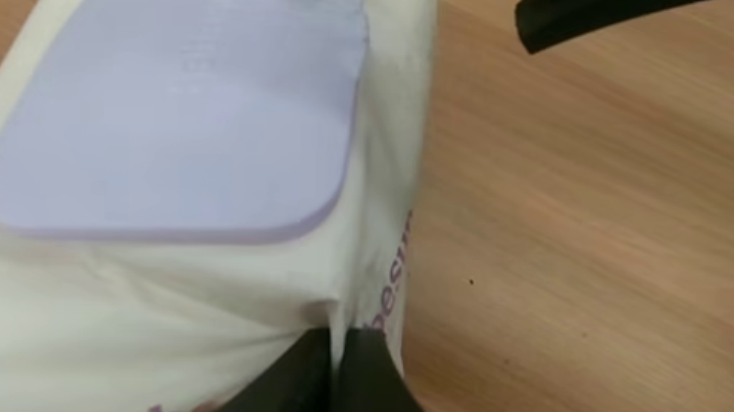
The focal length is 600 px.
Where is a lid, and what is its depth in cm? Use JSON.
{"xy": [176, 85], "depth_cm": 12.6}
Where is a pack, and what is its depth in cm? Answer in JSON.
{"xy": [140, 305], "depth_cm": 10.9}
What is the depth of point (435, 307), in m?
0.21
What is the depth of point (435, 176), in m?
0.24
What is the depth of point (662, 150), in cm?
27.5
